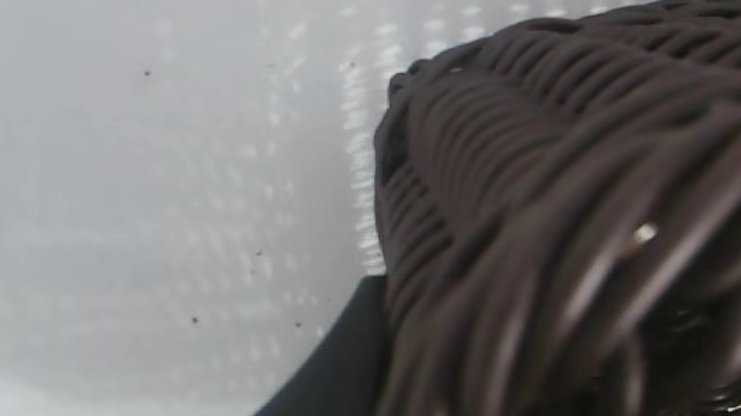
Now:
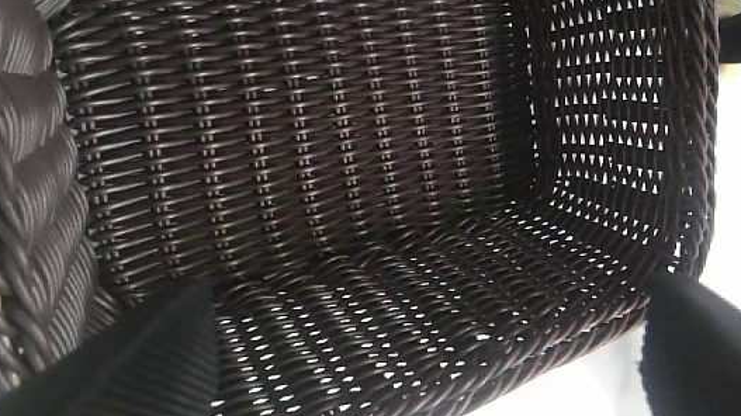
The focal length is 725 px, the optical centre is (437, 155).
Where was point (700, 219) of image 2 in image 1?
out of view
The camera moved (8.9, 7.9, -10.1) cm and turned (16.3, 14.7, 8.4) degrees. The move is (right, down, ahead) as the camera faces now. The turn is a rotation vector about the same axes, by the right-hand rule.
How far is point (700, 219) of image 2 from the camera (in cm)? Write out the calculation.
Match in image 1: out of view, so can't triangulate
Estimated depth: about 29.8 cm
